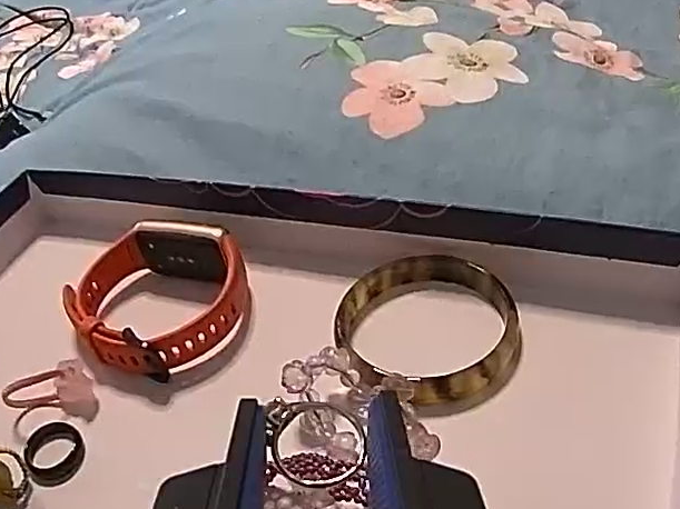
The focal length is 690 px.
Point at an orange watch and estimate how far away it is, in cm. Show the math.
Pixel: (181, 251)
Edge pixels: (94, 356), (232, 238)
Apparent size = √((232 - 94)² + (356 - 238)²) = 182 px
True size ≈ 6.6 cm
Distance = focal length × true size / apparent size = 690 × 6.6 / 182 = 25.0 cm
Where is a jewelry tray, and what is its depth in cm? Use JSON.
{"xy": [589, 452], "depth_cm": 18.2}
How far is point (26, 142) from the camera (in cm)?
56.0
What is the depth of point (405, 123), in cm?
45.2
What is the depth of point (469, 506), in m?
0.089
